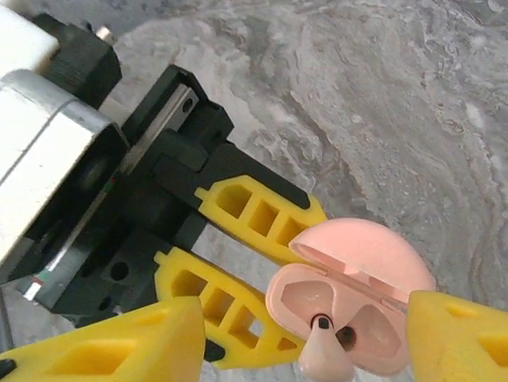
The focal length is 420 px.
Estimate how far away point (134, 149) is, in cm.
14.5
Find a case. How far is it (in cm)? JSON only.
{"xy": [370, 267], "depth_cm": 12.2}
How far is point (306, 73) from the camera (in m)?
0.487
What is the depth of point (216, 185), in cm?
14.5
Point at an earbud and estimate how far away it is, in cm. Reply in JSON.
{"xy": [326, 358], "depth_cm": 11.6}
